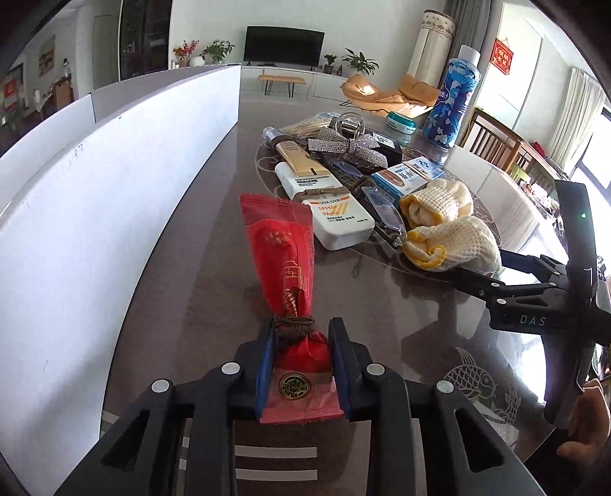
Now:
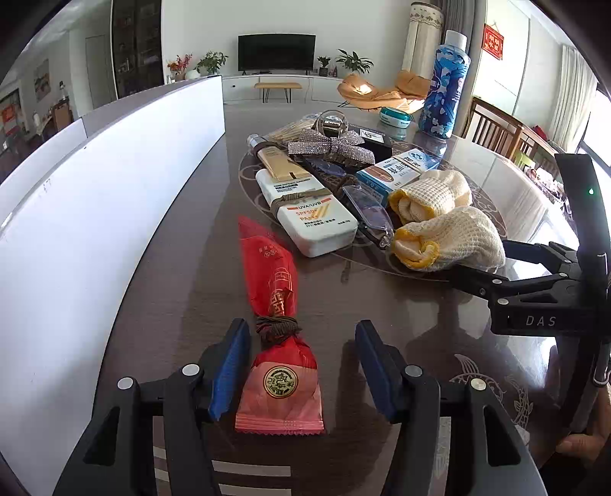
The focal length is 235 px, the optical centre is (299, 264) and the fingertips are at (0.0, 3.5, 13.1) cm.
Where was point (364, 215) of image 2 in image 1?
[382, 215]
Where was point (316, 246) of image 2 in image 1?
[337, 240]
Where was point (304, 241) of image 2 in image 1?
[328, 235]
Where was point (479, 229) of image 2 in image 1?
[481, 237]
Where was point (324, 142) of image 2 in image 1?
[342, 143]
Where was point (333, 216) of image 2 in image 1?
[353, 214]
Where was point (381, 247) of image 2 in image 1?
[394, 246]
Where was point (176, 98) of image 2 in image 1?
[197, 83]
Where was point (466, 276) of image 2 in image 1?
[467, 278]
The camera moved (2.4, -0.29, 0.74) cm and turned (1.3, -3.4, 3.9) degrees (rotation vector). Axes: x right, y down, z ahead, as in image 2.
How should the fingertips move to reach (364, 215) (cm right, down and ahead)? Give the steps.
Match in image 1: (382, 215)
Lens distortion: too large to triangulate
Depth ≈ 15.5 cm
Right of the camera ≈ 4.5 cm
Down from the camera ≈ -3.4 cm
From the fingertips = (right, down, depth) - fingertips = (4.5, -3.4, 15.5) - (0.0, 3.5, 13.1) = (4.5, -6.9, 2.4) cm
If I closed now, would that point be between the fingertips? no
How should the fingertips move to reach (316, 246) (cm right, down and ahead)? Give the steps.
Match in image 1: (337, 240)
Lens distortion: small
With the camera's turn undone = (337, 240) rotated by (-1.3, 3.4, -3.9) degrees = (350, 242)
Shift in x = 350 - 316 = 34 px
Pixels from centre = 350 - 299 = 51 px
Depth = (focal length · move right - pixels from centre · move ahead) / shift = (235 · 2.4 - 51 · 0.74) / 34 = (564 - 37.74) / 34 = 526.26 / 34 = 15.5 cm
Right of the camera = (x - centre x) · depth / focal length = (316 - 299) · 15.5 / 235 = 1.1 cm
Down from the camera = (y - centre y) · depth / focal length = (246 - 264) · 15.5 / 235 = -1.2 cm
From the fingertips = (right, down, depth) - fingertips = (1.1, -1.2, 15.5) - (0.0, 3.5, 13.1) = (1.1, -4.7, 2.4) cm
If I closed now, would that point be between the fingertips? no
